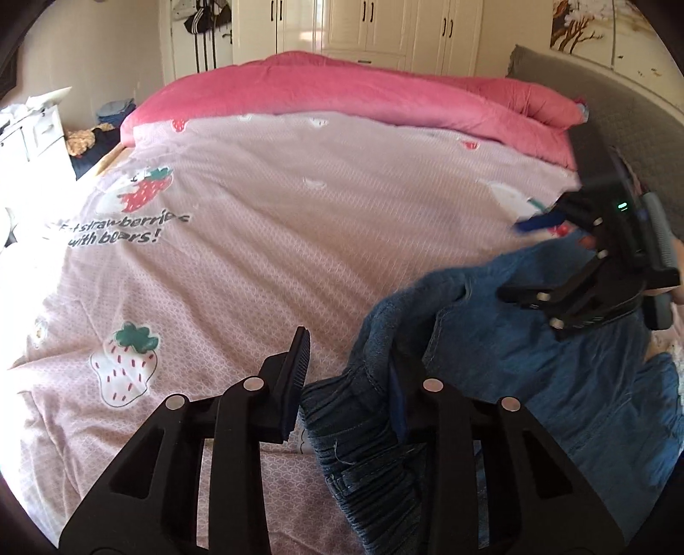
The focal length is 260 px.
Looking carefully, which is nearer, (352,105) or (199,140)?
(199,140)

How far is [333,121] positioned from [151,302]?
425 mm

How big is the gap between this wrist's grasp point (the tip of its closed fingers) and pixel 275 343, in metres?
0.055

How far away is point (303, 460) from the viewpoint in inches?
4.52

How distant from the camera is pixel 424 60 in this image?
1.844 metres

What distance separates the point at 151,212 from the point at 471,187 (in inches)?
16.23

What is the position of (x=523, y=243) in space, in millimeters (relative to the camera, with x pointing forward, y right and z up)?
(249, 209, 34)

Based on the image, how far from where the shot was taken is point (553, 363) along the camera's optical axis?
0.475ft

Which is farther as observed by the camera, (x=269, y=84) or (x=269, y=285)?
(x=269, y=84)

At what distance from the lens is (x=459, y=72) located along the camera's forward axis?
1.922m

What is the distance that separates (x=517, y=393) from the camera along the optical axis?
13.6cm

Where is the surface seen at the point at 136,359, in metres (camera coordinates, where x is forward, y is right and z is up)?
(0.133, -0.142, -0.060)

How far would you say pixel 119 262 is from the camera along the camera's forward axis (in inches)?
7.54

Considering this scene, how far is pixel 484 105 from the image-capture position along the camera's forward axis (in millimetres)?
465

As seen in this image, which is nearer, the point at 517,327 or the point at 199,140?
the point at 517,327

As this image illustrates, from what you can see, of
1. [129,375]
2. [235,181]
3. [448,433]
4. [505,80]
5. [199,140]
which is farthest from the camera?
[505,80]

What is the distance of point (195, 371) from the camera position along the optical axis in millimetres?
140

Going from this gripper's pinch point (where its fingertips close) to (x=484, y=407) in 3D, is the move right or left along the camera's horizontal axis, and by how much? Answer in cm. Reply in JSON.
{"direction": "right", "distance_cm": 4.7}

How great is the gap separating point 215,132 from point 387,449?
522mm

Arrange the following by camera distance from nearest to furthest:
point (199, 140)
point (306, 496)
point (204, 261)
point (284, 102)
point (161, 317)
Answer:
point (306, 496), point (161, 317), point (204, 261), point (199, 140), point (284, 102)

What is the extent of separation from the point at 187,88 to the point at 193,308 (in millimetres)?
658

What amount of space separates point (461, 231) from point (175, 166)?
0.415 metres

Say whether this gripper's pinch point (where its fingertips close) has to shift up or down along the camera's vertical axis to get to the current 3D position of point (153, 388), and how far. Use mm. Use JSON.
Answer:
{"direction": "down", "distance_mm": 40}

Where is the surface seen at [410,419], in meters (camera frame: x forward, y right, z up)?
(0.065, 0.020, -0.042)

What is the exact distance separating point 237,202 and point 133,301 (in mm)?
148

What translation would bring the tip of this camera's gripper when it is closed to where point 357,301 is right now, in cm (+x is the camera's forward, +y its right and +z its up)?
(5.9, 1.2, 1.4)

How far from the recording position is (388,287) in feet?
0.649
